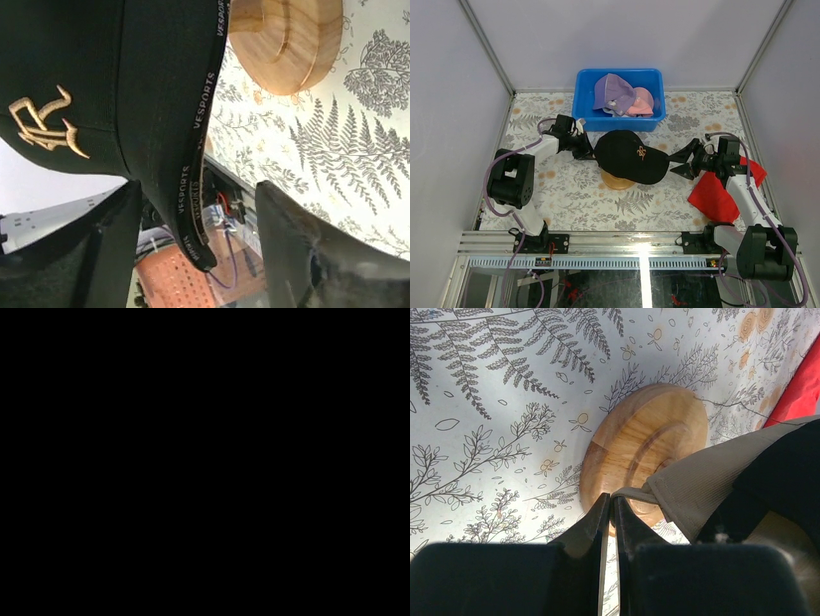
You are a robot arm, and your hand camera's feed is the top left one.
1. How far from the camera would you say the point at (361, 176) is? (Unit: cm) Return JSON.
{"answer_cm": 32}
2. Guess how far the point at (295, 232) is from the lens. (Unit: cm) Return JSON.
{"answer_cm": 9}
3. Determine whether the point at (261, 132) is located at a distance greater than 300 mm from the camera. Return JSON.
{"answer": true}
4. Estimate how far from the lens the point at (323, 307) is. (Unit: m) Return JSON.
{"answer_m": 0.07}
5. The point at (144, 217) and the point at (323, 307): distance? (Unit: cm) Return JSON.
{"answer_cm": 56}
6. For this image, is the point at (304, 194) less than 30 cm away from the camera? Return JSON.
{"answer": false}
